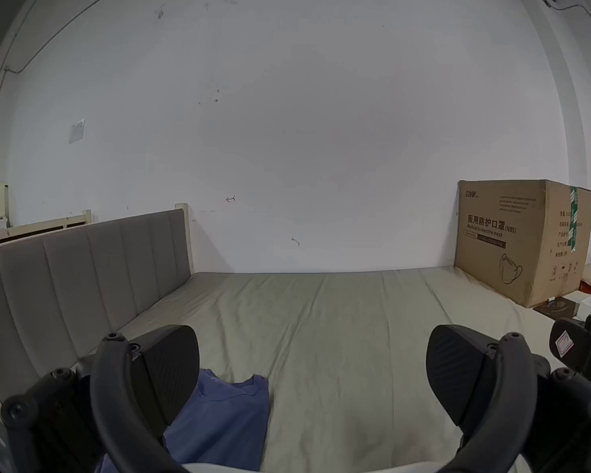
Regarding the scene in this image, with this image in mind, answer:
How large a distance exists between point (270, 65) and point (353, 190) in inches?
32.02

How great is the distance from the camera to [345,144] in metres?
1.05

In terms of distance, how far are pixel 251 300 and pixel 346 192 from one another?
67.3 centimetres

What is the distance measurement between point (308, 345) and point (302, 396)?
0.595ft

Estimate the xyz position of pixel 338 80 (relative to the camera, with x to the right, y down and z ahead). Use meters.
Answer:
(0.212, -0.802, 0.979)

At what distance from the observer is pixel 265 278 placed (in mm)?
1087

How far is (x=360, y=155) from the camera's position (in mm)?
1054

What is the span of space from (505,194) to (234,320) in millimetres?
1188

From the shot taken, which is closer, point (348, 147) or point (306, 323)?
point (306, 323)

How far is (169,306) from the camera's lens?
2.583 feet

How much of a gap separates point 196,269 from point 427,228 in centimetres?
130.5

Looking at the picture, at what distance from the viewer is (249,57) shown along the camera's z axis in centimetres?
98.1

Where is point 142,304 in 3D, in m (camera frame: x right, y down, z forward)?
(-0.588, 0.265, 0.732)

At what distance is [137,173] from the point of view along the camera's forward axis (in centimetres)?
114.4

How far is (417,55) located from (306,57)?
0.65 m

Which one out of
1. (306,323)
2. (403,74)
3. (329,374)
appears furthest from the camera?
(403,74)

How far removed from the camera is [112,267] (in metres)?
0.60

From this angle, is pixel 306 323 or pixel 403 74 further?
pixel 403 74

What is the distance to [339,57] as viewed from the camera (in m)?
0.95

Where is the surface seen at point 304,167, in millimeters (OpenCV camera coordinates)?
(40, -340, 1084)

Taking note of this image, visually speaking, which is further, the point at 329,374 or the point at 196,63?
the point at 196,63

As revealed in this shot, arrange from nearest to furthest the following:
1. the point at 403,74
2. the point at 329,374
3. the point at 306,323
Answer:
the point at 329,374 → the point at 306,323 → the point at 403,74

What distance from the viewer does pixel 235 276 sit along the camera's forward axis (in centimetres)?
112.0
